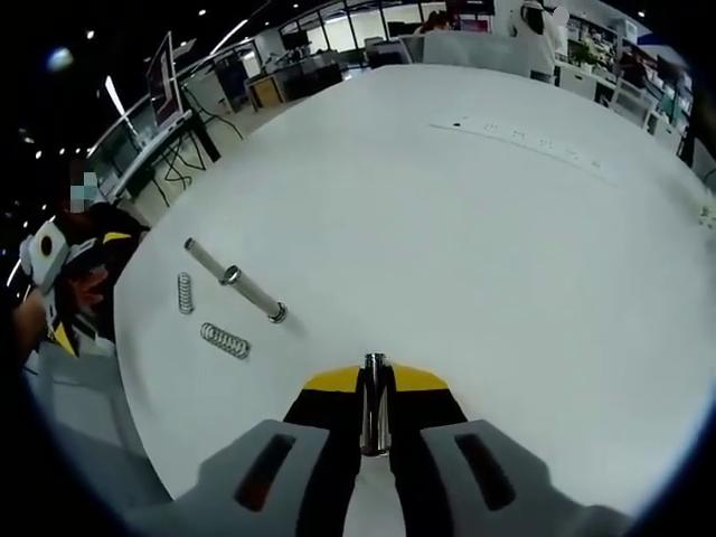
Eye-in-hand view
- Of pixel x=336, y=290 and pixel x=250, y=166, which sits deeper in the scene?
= pixel x=250, y=166
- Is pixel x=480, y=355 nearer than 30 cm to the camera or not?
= yep
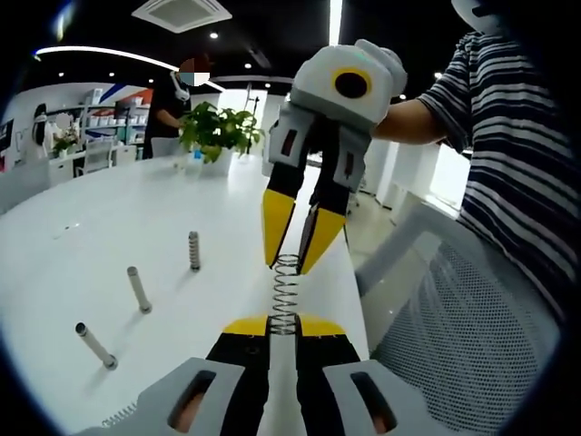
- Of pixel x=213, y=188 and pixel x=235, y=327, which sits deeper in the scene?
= pixel x=213, y=188
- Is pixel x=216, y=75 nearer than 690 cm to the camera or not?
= yep
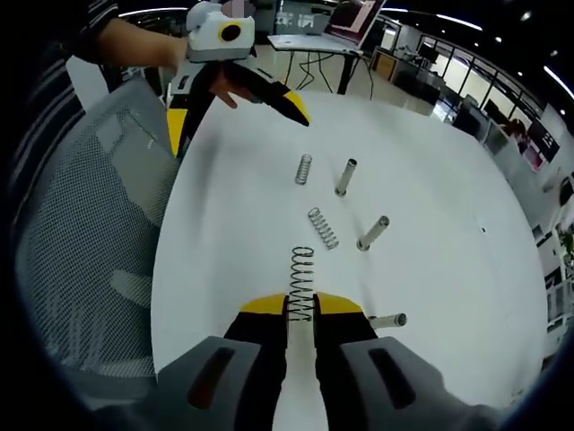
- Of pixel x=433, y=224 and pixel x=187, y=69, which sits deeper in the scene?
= pixel x=433, y=224
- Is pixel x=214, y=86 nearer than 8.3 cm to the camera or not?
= nope
